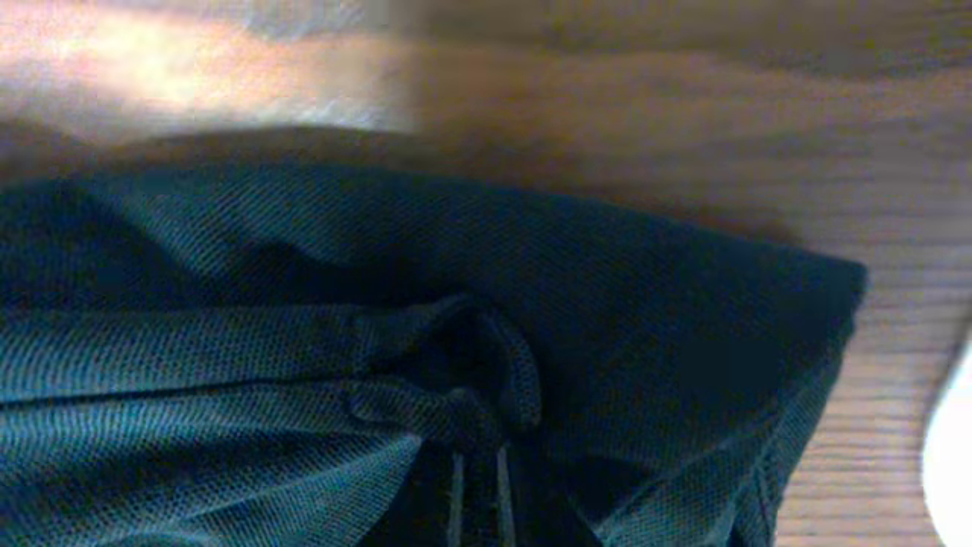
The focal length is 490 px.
Input: Work out how far the gripper fingertips are from the cloth at (339,356).
A: 0.02 m
B: 0.03 m
Output: B
